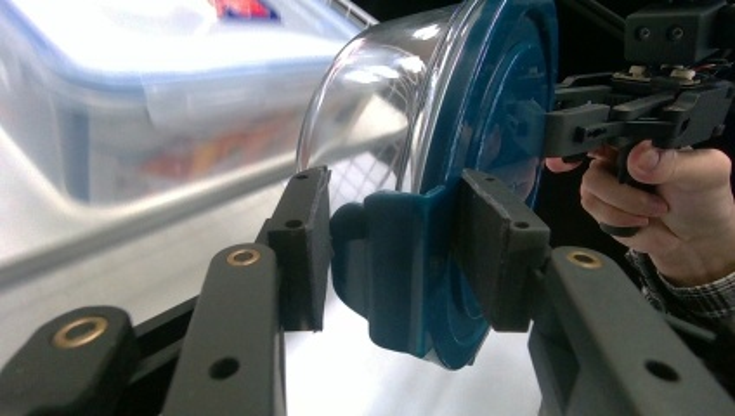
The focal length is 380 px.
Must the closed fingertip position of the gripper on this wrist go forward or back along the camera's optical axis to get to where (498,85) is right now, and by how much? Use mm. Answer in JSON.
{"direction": "forward", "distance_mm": 23}

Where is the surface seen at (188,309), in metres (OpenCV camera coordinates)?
(-0.035, 0.020, 0.074)

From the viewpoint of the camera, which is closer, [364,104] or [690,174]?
[364,104]

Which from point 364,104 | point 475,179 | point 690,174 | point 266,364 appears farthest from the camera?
point 690,174

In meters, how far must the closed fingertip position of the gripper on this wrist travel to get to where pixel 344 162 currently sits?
0.03

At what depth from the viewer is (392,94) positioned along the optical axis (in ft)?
0.41

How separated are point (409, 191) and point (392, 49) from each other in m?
0.06

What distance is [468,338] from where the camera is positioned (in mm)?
156

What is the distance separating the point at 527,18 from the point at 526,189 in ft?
0.27

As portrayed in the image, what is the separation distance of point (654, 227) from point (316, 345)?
0.998 feet

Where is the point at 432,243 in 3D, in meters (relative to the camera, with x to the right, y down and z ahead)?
(0.018, 0.010, 0.103)

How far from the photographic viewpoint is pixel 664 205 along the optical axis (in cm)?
23.1

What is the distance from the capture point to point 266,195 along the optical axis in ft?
1.57

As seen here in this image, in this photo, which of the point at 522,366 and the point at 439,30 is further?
the point at 522,366

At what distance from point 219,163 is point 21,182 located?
0.609 feet

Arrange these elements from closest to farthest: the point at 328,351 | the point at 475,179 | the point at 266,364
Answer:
the point at 266,364, the point at 475,179, the point at 328,351

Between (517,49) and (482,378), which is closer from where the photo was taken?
(517,49)

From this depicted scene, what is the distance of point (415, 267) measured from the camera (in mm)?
105

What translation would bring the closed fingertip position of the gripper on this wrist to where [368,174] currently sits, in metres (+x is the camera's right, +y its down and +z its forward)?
(-0.004, -0.006, 0.014)

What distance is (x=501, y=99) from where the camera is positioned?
0.487 ft

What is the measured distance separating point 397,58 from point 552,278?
0.09m

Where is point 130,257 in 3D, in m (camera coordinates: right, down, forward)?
(-0.219, 0.045, 0.345)

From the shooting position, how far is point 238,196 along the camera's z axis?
0.46 meters

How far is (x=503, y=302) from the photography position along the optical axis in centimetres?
8.4

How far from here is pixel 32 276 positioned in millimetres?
299

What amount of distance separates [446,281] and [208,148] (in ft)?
1.33

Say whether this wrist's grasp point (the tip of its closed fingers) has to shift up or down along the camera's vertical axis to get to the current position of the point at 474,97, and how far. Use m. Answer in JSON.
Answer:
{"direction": "up", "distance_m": 0.028}
